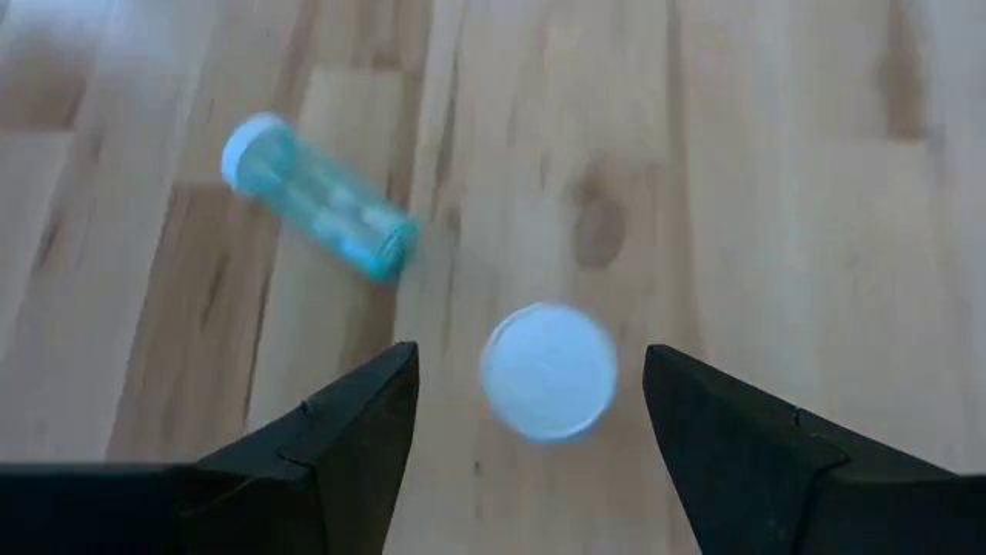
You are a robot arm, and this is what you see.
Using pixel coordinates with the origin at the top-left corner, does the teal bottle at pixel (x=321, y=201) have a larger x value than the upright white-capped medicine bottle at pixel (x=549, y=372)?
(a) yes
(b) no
b
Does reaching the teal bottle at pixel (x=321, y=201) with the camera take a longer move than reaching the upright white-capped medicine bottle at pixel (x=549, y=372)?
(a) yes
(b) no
a
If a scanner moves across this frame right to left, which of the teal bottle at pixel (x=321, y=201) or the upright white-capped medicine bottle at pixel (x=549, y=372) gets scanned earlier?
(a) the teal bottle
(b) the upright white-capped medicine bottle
b
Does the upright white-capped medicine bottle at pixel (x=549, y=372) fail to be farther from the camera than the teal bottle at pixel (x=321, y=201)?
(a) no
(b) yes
b
